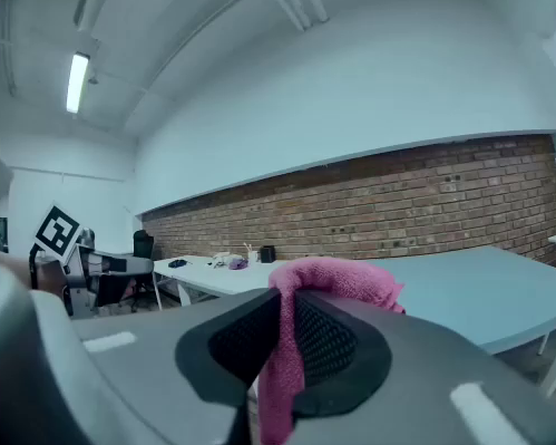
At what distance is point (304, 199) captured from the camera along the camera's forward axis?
1.20 meters

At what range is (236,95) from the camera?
1360mm

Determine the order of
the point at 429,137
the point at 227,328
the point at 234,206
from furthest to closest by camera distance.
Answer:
the point at 234,206 > the point at 429,137 > the point at 227,328

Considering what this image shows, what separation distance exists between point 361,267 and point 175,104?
316.2cm

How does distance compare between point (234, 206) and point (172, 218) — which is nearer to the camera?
point (234, 206)

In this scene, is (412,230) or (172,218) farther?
(172,218)

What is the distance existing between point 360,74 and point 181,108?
7.715ft

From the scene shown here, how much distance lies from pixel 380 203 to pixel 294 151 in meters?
0.66

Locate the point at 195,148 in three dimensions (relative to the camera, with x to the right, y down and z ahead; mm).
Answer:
(-937, -808, 1701)

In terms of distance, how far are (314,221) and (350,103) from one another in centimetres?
82.8

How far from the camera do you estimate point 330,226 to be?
1.11 m

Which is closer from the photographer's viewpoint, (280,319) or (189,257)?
(280,319)

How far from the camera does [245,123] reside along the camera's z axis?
1.31 m

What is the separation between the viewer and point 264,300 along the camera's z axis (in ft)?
0.30

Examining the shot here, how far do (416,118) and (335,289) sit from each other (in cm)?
111.8

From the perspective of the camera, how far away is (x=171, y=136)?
6.773 feet

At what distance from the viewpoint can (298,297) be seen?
10.0 cm

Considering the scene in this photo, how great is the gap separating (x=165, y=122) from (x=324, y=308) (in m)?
3.30

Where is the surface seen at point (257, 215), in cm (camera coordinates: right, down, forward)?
(-17.0, -5.6, 142.8)

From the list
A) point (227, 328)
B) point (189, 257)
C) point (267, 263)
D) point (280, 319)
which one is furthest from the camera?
point (189, 257)

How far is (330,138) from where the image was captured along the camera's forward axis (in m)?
0.95

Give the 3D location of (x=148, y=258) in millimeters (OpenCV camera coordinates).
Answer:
(-2054, 596, 2353)

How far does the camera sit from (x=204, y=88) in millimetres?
1653
